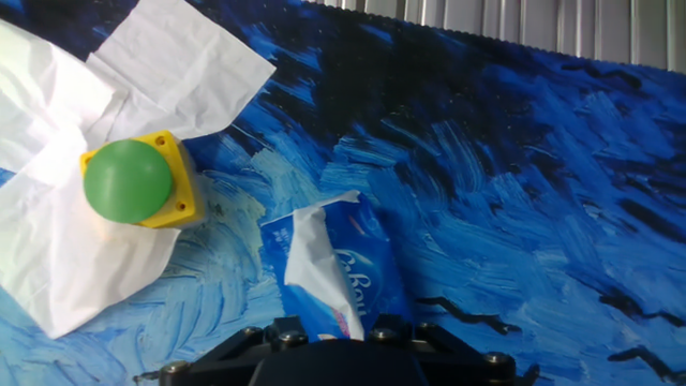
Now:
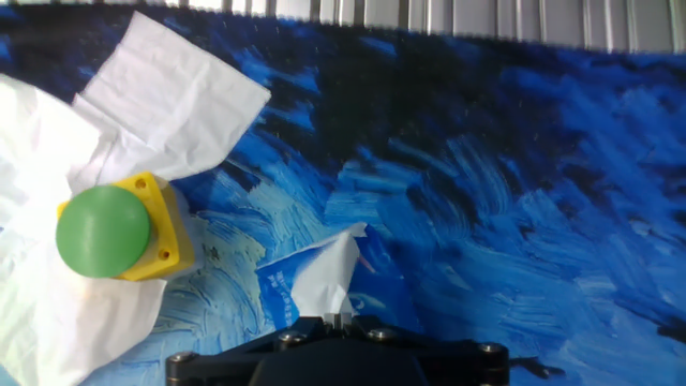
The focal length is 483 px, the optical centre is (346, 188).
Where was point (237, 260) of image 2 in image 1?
[239, 216]
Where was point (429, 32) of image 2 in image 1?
[423, 25]
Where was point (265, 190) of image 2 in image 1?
[267, 155]
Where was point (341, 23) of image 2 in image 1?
[344, 7]
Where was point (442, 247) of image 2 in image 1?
[423, 216]
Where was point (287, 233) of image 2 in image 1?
[286, 195]
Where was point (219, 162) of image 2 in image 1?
[225, 127]
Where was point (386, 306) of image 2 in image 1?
[373, 263]
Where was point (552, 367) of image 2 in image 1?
[511, 325]
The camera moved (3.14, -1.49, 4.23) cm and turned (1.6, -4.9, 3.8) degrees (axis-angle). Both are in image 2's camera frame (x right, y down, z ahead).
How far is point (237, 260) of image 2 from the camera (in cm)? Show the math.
In image 1: (239, 216)
Lens distortion: small
Corrected for the turn = (239, 216) rotated by (-1.6, 4.9, -3.8) degrees = (284, 235)
Disparity in x = 284 − 237 = 47 px
Pixels from centre = 284 − 346 = -62 px
Depth = (focal length × move right − pixels from centre × move ahead) / disparity = (483 × 3.14 − (-62) × 4.23) / 47 = (1516.62 − (-262.26)) / 47 = 1778.88 / 47 = 37.8 cm
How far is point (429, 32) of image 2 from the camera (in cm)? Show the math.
In image 1: (423, 25)
Lens distortion: small
Corrected for the turn = (423, 25) rotated by (-1.6, 4.9, -3.8) degrees = (454, 31)
Disparity in x = 454 − 429 = 25 px
Pixels from centre = 454 − 346 = 108 px
Depth = (focal length × move right − pixels from centre × move ahead) / disparity = (483 × 3.14 − 108 × 4.23) / 25 = (1516.62 − 456.84) / 25 = 1059.78 / 25 = 42.4 cm
